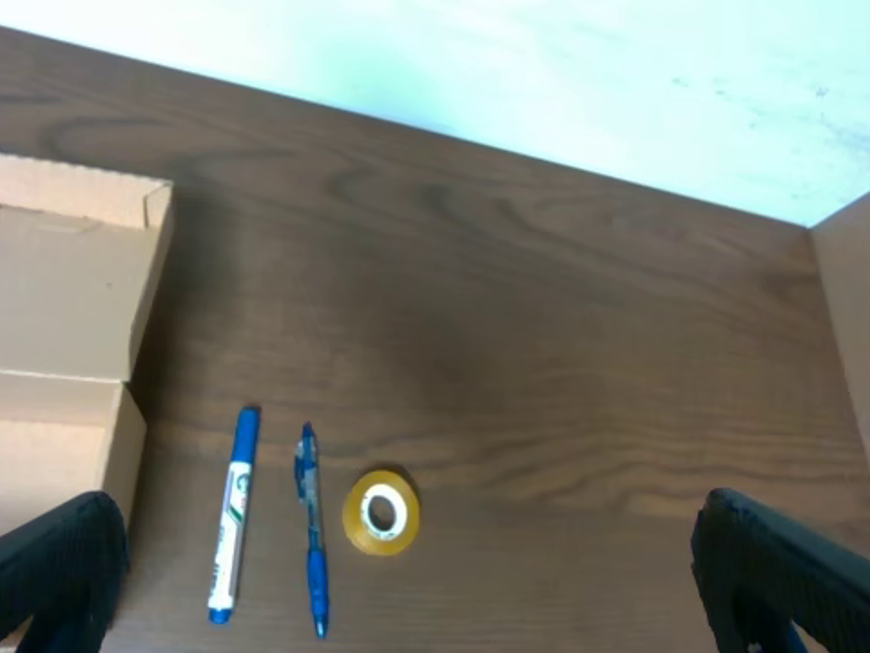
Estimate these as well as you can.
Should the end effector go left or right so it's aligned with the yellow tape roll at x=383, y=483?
left
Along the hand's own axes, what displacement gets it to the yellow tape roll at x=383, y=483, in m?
left 0.017 / down 0.214 / forward 0.271
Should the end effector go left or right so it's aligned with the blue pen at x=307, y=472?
left
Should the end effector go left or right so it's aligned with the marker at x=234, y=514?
left
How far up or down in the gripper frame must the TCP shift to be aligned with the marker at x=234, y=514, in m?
down 0.212
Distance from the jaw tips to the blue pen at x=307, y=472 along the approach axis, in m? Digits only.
0.274
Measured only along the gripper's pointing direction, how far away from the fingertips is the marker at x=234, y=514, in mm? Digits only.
236
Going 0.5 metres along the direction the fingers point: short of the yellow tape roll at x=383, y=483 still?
No
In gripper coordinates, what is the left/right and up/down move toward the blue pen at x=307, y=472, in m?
left 0.073 / down 0.206
